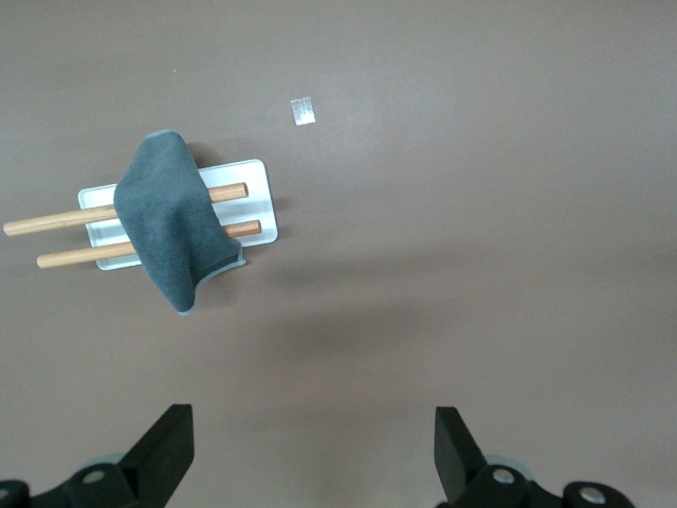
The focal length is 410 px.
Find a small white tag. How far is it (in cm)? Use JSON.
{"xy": [302, 106], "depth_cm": 50.2}
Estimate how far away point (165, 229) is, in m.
0.386
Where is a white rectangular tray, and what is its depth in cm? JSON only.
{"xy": [255, 206], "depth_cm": 52.1}
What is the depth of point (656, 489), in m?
0.604
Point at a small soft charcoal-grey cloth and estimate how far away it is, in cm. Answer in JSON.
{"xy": [182, 243], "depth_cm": 40.6}
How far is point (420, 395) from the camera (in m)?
0.575
